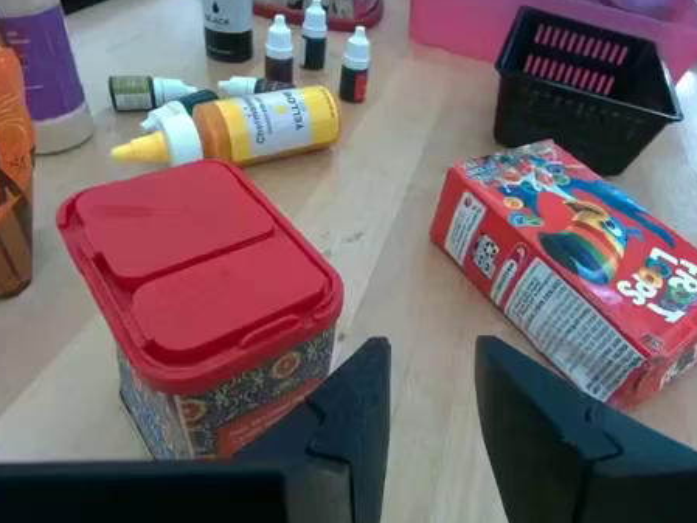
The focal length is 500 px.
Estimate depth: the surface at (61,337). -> 18.6 cm or so.
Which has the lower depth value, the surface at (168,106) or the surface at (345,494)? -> The surface at (345,494) is nearer.
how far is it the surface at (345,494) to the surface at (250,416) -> I get 7.2 cm.
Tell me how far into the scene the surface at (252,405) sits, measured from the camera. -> 12.2 cm or so.
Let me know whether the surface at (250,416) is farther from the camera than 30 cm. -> nope
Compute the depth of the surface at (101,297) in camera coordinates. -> Approximately 11.3 cm.
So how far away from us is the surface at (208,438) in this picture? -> Roughly 12.0 cm from the viewpoint.
